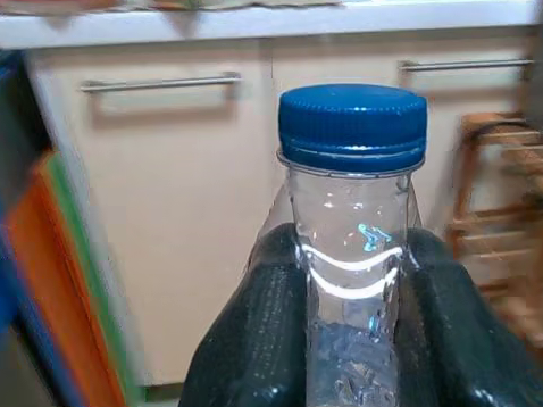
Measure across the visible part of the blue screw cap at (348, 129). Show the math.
Actual size ≈ 2.6 cm
Edge pixels: (278, 129), (426, 129)
Apparent size = 426 - 278 = 148 px
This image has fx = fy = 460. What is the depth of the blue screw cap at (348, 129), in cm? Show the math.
Depth = focal length · actual size / apparent size = 460 · 2.6 / 148 = 8.1 cm
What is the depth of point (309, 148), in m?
0.079
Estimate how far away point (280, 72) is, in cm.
63.1
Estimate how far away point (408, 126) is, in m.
0.078
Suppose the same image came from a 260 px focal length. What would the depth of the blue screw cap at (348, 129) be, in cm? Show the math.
Depth = focal length · actual size / apparent size = 260 · 2.6 / 148 = 4.6 cm
